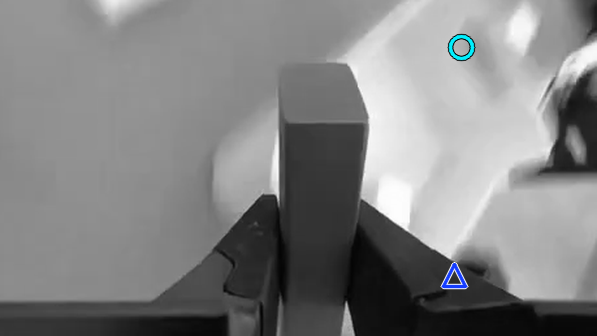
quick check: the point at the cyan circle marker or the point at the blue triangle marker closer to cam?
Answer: It's the point at the blue triangle marker.
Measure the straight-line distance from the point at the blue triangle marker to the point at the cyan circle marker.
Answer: My estimate is 25.8 cm.
